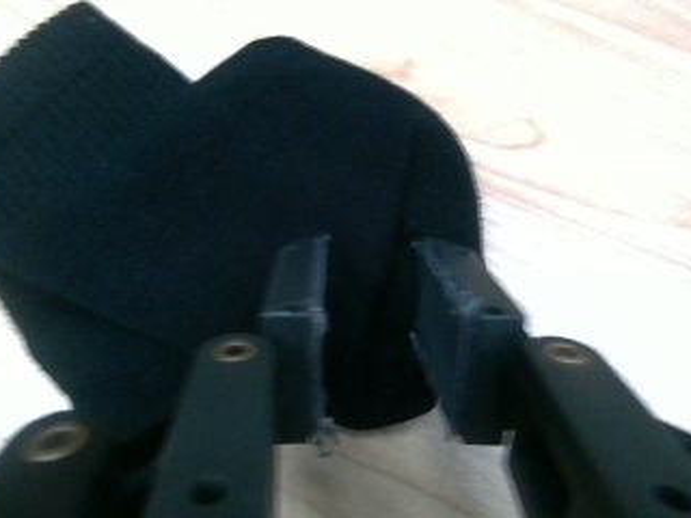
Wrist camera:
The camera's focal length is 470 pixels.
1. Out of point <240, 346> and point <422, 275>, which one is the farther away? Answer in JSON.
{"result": "point <422, 275>"}
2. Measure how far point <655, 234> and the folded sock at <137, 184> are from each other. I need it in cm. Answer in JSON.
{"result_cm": 13.0}
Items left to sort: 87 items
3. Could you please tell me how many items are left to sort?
There are 87 items left to sort.
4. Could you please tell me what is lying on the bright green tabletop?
The surface is actually pale wood grain rather than bright green, and a dark piece of fabric is lying on it.
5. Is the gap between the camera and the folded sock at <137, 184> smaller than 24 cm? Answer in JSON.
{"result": true}
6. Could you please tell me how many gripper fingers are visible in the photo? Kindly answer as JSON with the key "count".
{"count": 2}
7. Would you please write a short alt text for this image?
A robot gripper's dark jaws reach toward a dark fabric item on a light wood-grain surface.
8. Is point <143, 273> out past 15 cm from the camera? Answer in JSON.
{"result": false}
